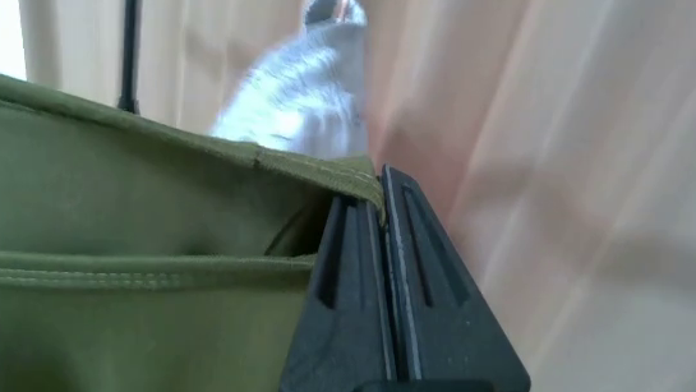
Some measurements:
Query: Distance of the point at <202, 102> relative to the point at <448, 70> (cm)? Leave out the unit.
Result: 43.3
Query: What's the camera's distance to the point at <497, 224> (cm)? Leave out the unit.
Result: 51.8
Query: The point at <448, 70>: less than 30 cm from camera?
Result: No.
